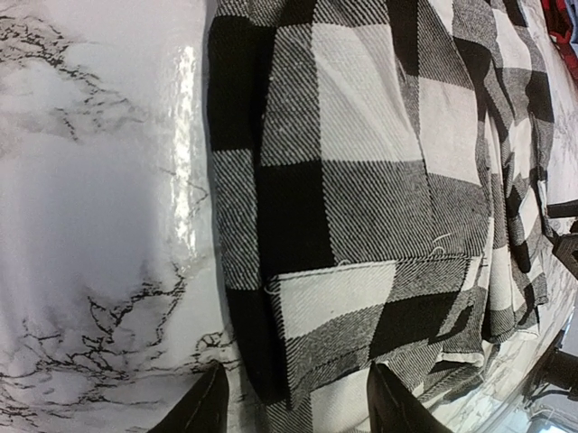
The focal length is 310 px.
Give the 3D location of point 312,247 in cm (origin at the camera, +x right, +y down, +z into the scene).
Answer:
(0.5, 0.7, 8.4)

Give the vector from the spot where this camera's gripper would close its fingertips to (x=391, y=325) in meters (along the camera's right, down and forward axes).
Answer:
(0.033, -0.017, 0.006)

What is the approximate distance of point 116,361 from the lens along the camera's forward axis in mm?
78

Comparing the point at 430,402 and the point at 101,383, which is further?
the point at 430,402

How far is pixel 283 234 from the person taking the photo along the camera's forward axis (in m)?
0.083

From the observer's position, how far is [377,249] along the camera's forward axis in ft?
0.290

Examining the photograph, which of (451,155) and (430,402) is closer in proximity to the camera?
(451,155)

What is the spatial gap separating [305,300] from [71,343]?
74mm

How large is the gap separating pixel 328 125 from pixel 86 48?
0.074 meters

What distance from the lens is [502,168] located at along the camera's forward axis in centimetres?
14.1

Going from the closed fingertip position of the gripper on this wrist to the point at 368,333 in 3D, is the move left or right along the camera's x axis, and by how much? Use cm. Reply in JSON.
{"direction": "right", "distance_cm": 2.4}

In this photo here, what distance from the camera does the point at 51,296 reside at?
0.220ft

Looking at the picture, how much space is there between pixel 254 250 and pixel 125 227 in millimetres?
37

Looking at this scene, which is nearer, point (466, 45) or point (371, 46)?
point (371, 46)

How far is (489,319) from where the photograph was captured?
0.153 meters

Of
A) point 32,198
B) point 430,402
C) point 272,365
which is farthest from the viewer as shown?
point 430,402

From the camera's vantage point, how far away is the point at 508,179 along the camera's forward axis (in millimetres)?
145

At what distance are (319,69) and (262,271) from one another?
58 millimetres

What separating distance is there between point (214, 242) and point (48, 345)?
0.064 meters

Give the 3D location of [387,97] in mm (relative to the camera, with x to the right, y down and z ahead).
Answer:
(26, -35, 78)

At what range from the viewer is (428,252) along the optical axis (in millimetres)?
96

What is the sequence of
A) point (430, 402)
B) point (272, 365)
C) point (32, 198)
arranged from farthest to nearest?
point (430, 402) > point (272, 365) > point (32, 198)

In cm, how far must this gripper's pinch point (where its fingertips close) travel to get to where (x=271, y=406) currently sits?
1.6

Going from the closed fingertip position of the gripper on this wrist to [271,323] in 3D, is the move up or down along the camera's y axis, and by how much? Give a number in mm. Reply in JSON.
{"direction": "up", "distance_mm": 23}

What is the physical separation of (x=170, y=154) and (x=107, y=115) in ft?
0.072

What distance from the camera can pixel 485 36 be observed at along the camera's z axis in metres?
0.115

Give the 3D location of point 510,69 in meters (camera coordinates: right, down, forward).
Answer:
(0.132, -0.094, 0.138)
